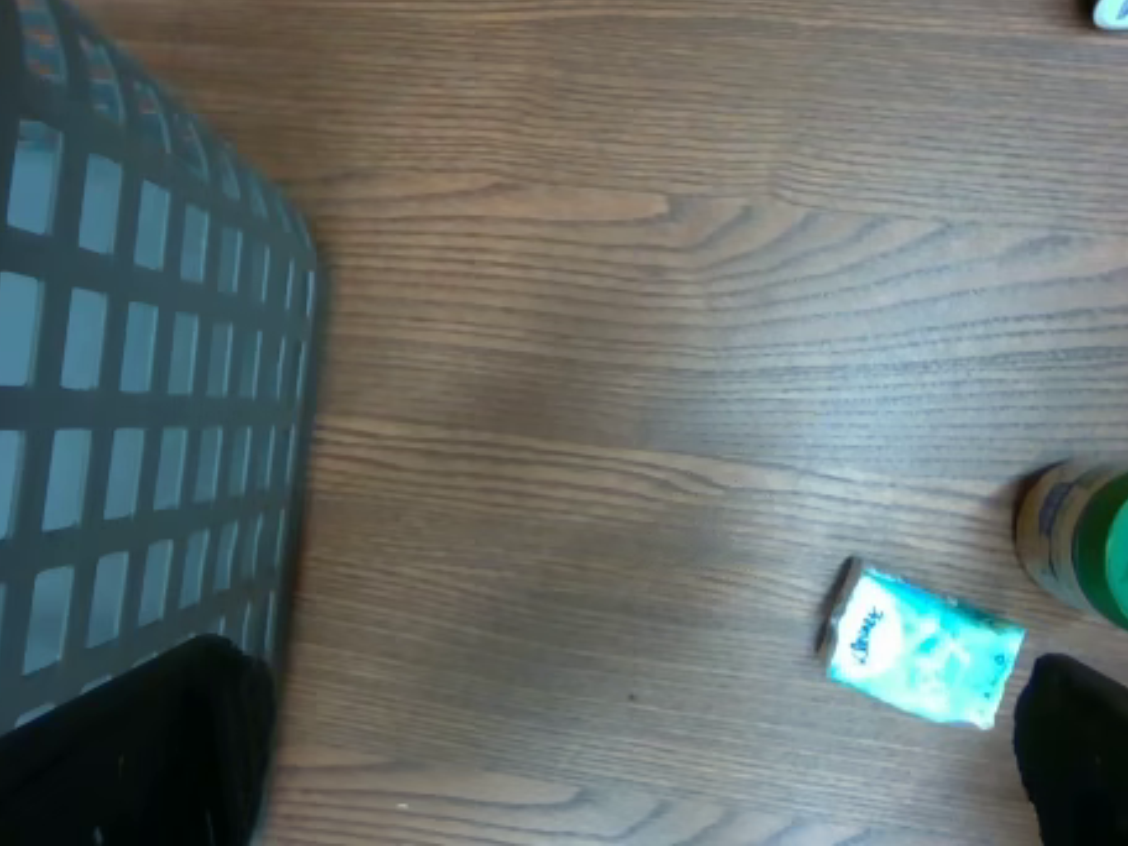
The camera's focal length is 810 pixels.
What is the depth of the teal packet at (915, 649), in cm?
33.2
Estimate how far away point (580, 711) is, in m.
0.382
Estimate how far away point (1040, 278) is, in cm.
37.0
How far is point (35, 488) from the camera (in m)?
0.194
